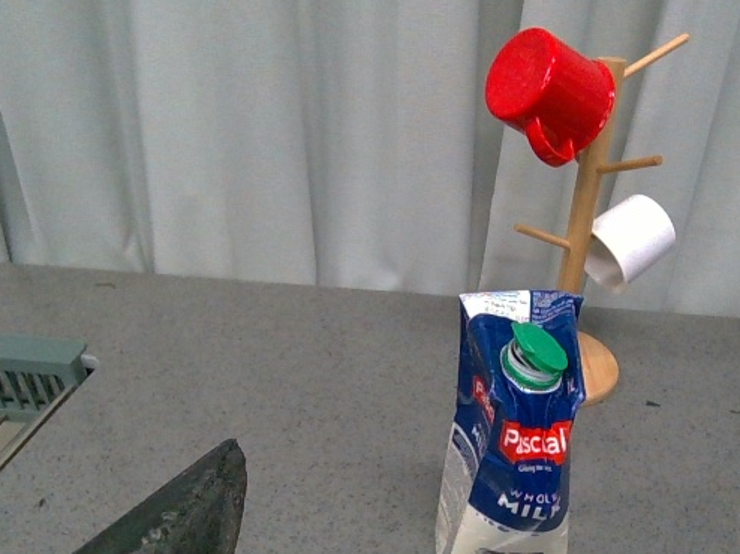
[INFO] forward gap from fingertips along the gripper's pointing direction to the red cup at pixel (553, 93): 0.362 m
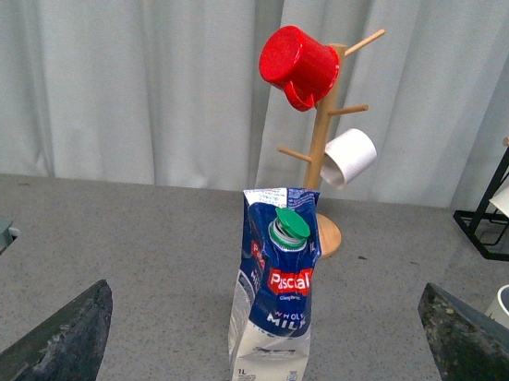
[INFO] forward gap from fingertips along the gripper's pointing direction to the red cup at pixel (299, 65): 0.361 m
